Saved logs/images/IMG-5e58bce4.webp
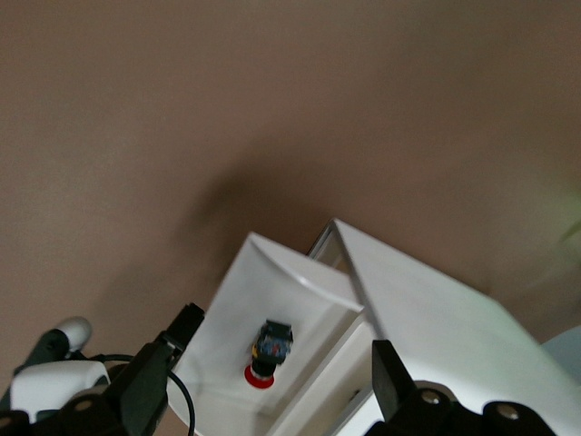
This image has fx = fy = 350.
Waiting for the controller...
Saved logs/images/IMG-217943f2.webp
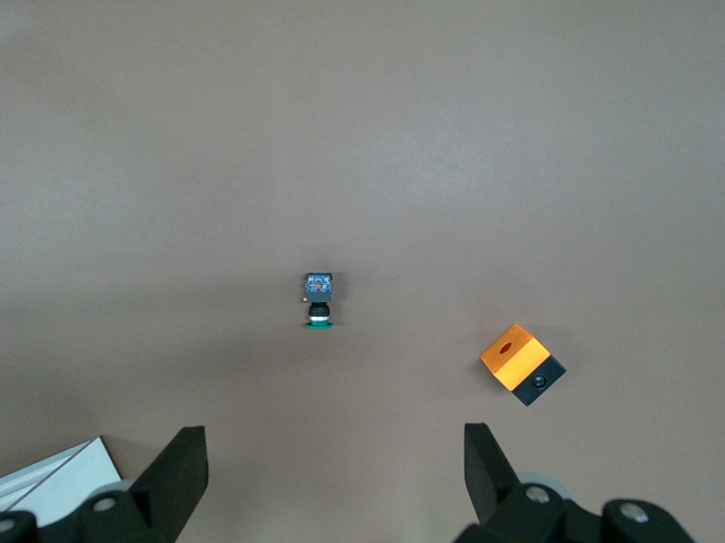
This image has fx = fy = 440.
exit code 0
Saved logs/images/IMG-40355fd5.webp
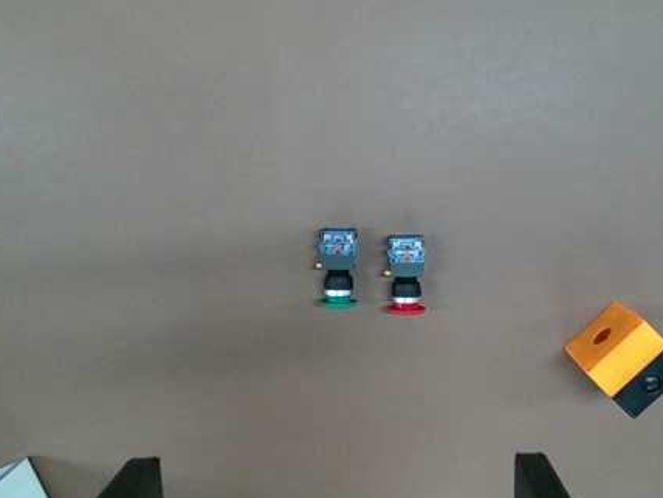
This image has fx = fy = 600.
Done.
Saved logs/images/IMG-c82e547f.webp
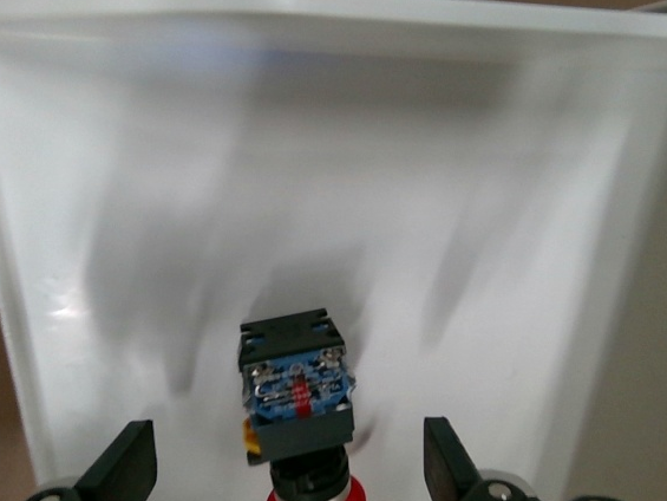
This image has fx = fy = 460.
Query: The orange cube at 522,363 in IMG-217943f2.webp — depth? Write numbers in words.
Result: Fifty-six centimetres
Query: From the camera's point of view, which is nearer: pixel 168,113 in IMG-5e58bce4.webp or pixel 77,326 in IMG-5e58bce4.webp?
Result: Pixel 77,326 in IMG-5e58bce4.webp
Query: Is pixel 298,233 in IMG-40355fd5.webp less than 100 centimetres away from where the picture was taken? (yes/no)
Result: Yes
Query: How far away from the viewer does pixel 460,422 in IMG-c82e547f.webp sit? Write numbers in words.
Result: Twenty-two centimetres
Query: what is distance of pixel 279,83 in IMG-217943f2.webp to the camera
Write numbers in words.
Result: Fifty-nine centimetres
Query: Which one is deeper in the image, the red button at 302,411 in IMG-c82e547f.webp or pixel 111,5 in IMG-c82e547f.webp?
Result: The red button at 302,411 in IMG-c82e547f.webp
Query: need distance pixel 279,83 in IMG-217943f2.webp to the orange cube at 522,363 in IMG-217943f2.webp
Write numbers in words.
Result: Forty-nine centimetres
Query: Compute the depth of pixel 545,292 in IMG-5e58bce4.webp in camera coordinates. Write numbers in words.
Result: Sixty-four centimetres
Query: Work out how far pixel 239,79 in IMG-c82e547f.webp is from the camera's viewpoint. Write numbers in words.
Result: Fifteen centimetres
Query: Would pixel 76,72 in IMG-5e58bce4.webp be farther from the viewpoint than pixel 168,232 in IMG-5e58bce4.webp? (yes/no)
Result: No
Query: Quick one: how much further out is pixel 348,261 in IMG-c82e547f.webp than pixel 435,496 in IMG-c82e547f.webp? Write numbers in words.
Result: Four centimetres
